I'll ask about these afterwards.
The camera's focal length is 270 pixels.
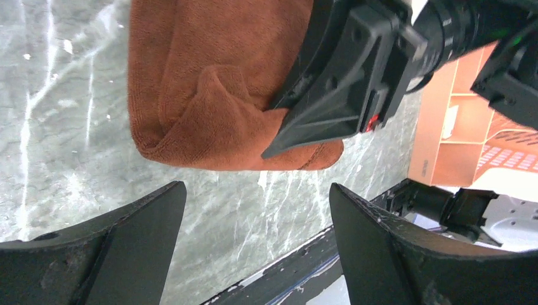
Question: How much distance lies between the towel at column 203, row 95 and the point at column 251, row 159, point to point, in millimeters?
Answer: Around 57 millimeters.

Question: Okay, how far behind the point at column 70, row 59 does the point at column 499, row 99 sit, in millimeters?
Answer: Around 39 millimeters.

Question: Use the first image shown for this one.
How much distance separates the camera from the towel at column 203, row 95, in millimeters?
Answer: Around 178 millimeters.

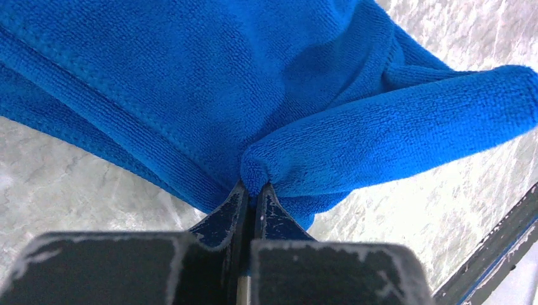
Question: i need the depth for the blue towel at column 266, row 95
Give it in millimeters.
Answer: Around 137 millimeters.

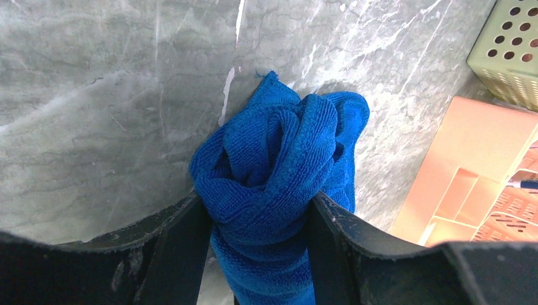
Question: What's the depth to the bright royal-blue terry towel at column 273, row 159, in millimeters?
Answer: Around 124 millimeters.

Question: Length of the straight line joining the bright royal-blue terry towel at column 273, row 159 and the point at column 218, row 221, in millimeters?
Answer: Around 36 millimeters.

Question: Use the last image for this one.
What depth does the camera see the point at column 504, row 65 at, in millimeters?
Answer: Around 296 millimeters.

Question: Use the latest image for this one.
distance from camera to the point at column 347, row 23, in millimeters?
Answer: Around 167 millimeters.

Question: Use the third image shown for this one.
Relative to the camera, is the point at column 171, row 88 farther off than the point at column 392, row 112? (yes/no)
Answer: No.

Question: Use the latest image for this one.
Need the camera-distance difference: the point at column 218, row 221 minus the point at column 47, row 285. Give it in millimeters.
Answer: Around 76 millimeters.

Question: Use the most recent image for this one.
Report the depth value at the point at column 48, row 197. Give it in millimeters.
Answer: Around 103 millimeters.

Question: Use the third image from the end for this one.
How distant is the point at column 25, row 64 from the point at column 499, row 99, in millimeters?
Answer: Around 303 millimeters.

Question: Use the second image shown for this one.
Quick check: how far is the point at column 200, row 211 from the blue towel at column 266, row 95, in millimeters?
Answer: Around 75 millimeters.

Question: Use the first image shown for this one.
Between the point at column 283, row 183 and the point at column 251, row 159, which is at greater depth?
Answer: The point at column 283, row 183.

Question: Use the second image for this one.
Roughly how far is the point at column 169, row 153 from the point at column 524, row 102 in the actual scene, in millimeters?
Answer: Around 152 millimeters.

